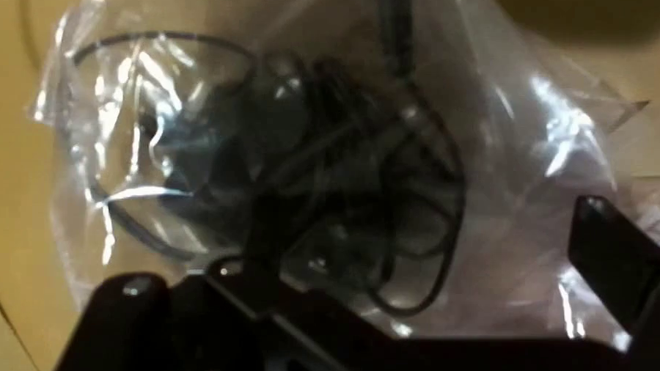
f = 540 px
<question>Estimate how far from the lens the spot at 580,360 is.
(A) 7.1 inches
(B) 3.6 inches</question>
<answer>(B) 3.6 inches</answer>
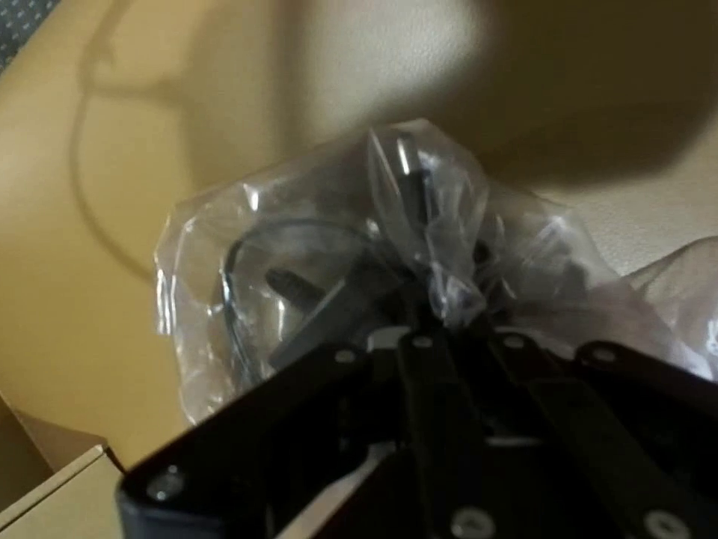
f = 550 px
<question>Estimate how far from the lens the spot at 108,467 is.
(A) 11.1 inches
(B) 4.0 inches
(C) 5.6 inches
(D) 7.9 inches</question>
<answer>(A) 11.1 inches</answer>
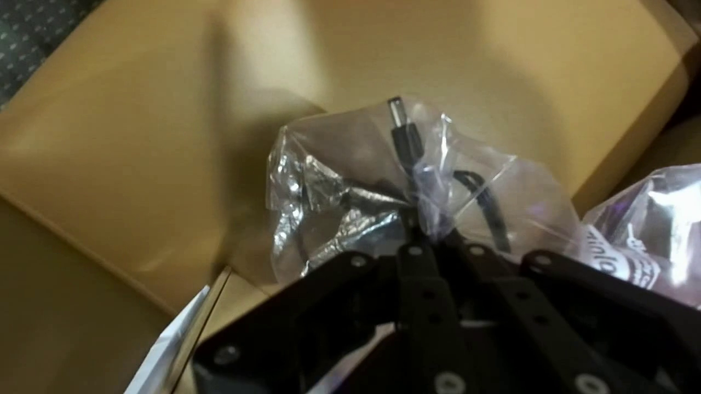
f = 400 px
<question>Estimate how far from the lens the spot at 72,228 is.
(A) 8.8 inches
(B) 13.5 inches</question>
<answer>(B) 13.5 inches</answer>
